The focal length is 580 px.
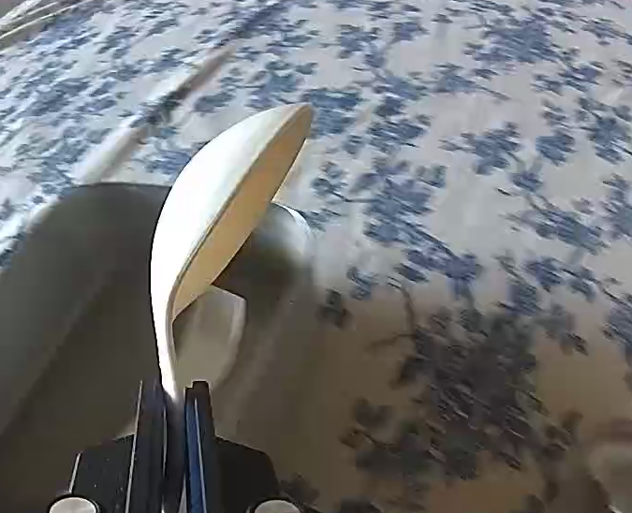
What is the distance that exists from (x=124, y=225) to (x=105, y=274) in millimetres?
29

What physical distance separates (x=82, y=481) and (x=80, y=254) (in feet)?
0.602

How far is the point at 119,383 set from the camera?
23.1 cm

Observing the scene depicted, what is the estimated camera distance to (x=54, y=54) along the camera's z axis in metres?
0.496

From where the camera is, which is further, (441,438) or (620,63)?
(620,63)

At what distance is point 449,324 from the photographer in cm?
24.3

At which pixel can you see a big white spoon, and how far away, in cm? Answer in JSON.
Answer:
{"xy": [224, 208], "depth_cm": 13.3}

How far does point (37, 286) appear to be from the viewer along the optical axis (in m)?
0.228

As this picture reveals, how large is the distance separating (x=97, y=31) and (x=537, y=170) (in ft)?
1.438

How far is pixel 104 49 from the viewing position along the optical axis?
0.482 meters

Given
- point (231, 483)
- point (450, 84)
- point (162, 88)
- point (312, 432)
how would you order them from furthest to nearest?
point (162, 88)
point (450, 84)
point (312, 432)
point (231, 483)

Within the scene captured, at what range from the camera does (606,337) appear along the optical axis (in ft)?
0.753

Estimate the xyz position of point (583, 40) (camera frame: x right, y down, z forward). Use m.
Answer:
(0.225, -0.167, 0.408)

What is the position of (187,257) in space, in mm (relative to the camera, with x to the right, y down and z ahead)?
(-29, 0, 129)

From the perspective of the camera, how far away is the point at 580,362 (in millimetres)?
223

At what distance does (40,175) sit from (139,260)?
140mm

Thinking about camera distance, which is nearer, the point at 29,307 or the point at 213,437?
the point at 213,437

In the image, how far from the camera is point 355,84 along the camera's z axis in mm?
382
